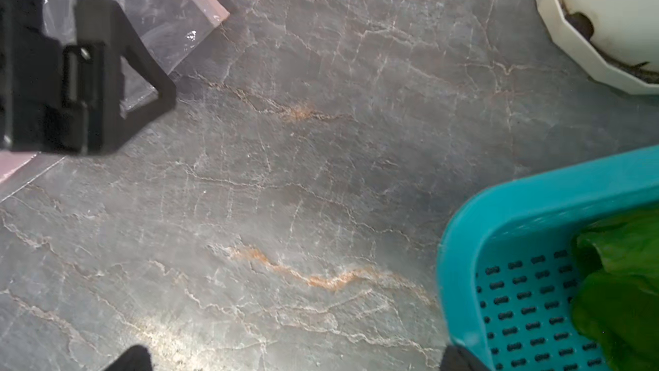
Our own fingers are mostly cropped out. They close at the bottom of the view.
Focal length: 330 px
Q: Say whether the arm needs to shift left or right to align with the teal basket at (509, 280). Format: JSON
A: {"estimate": "right"}
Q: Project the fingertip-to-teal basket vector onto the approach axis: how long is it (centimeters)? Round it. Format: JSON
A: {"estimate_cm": 11}
